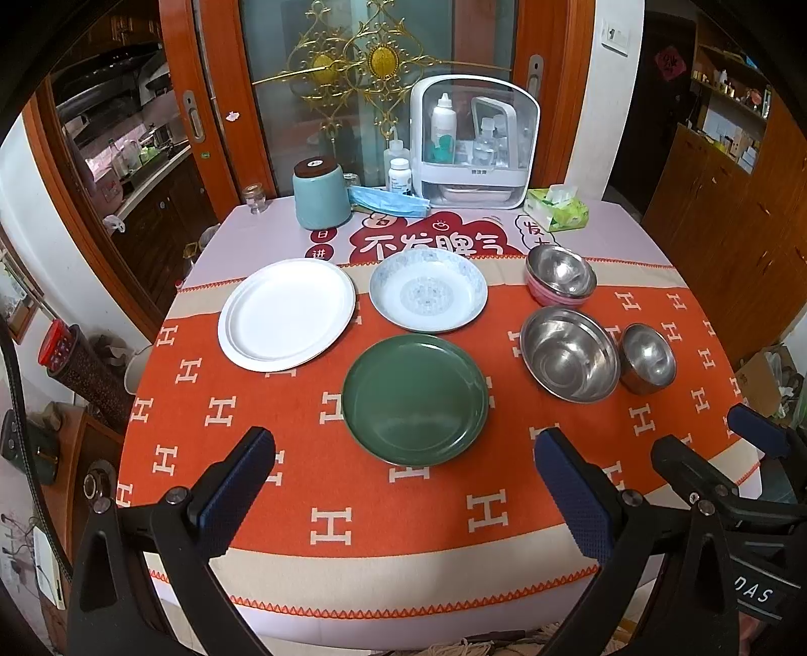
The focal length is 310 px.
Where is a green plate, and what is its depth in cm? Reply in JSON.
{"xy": [415, 399], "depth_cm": 37.9}
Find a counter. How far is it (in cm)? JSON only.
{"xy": [404, 565], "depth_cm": 26.7}
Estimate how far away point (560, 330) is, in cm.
40.8
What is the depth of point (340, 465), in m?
0.335
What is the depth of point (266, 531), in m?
0.283
